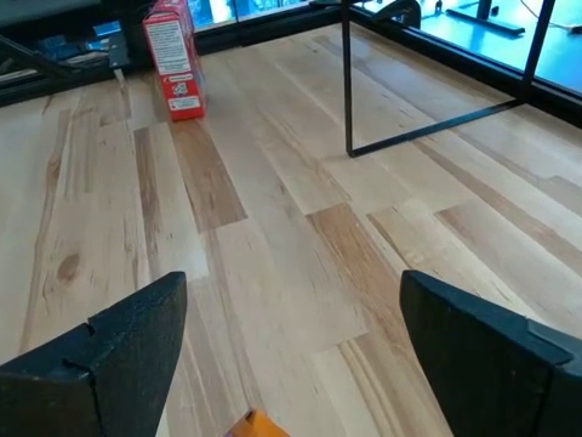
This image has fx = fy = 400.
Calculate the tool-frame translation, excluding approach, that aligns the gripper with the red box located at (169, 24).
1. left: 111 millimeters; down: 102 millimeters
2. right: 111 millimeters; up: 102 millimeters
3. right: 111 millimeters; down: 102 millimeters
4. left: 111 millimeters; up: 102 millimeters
4.
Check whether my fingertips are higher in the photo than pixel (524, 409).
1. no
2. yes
2.
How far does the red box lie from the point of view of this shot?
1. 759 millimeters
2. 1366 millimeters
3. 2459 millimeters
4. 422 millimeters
4.
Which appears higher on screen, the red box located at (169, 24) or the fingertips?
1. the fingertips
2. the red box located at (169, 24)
2.
